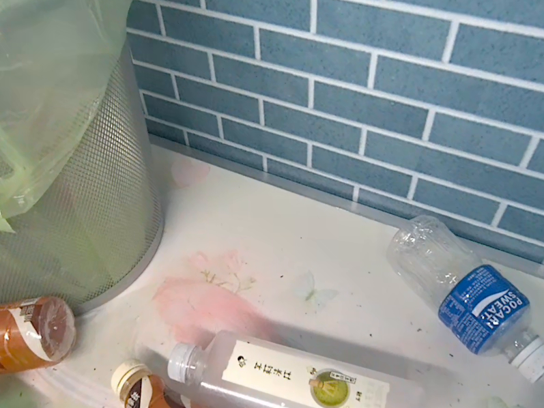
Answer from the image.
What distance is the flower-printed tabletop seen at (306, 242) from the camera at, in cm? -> 51.5 centimeters
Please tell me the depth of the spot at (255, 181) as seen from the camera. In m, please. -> 0.581 meters
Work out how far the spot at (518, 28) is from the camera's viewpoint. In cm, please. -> 37.8 centimeters
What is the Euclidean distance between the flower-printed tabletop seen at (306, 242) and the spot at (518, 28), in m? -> 0.269 meters
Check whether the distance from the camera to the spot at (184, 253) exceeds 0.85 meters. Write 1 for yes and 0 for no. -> 0
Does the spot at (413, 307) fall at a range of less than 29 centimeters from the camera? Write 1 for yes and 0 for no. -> 0
